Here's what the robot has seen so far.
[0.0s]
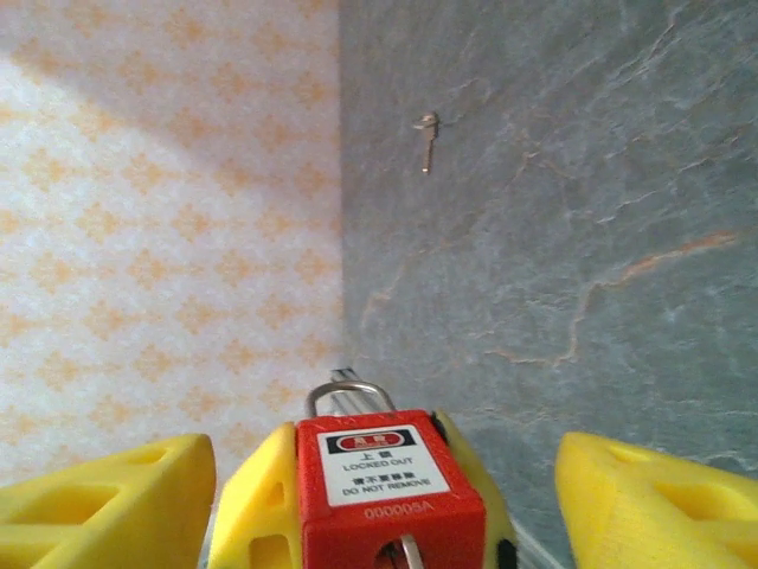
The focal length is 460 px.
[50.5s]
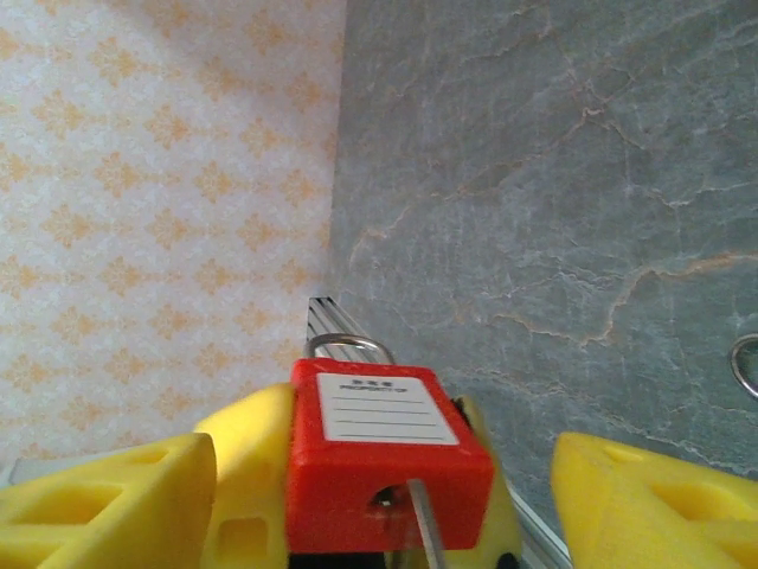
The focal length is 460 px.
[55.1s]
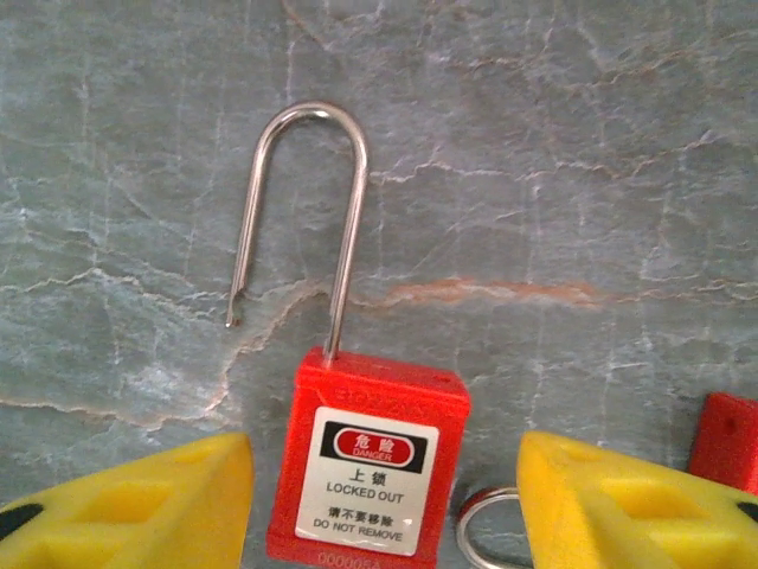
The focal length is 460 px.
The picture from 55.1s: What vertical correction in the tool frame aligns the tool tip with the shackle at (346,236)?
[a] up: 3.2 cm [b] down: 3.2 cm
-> [a]
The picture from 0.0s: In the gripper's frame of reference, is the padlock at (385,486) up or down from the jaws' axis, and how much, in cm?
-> down: 1.3 cm
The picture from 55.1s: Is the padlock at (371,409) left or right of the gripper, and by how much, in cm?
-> left: 0.3 cm
